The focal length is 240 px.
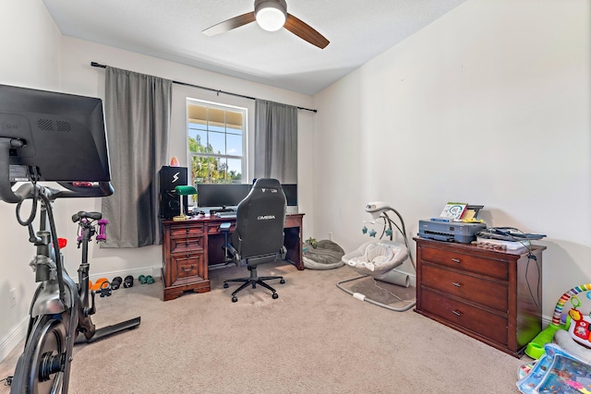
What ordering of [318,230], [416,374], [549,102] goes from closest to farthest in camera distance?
[416,374], [549,102], [318,230]

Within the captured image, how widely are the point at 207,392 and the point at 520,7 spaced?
349cm

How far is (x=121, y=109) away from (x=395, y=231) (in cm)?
364

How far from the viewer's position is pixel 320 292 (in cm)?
257

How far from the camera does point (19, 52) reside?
182cm

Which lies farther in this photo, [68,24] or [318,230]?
[318,230]

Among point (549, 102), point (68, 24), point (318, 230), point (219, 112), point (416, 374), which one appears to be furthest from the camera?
point (318, 230)

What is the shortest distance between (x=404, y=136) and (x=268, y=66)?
2090 millimetres

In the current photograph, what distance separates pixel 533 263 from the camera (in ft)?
5.69

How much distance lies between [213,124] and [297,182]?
5.46 ft

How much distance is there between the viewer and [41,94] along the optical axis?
788mm

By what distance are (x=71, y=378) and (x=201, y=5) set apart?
3000 mm

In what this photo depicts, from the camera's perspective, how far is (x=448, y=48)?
240cm

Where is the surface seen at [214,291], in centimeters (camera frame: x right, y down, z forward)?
(-88, 103, 260)

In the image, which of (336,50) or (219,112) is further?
(219,112)

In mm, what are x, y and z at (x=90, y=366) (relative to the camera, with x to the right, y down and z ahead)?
(-1264, 1050, 1471)

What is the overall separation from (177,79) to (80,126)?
287cm

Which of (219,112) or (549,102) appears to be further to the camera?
(219,112)

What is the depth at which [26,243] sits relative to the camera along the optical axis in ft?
6.13

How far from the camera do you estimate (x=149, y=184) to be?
2.97 meters

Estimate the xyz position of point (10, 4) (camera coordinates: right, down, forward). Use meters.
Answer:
(-2.04, -1.38, 1.71)

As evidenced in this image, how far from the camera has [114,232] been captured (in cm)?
281

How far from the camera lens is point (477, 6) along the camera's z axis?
215 cm
